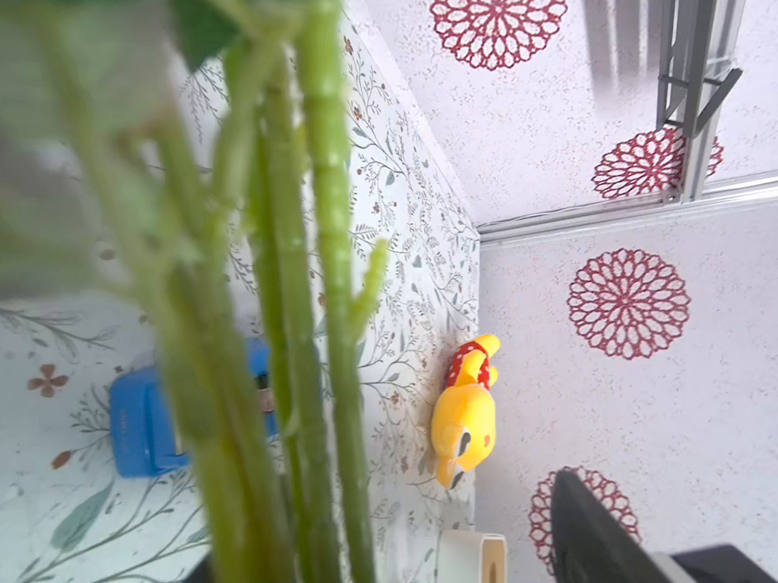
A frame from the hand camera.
**Question:** I'm about to grab the yellow plush toy at (x=464, y=436). How wide is it?
**Answer:** I'd estimate 7.8 cm.

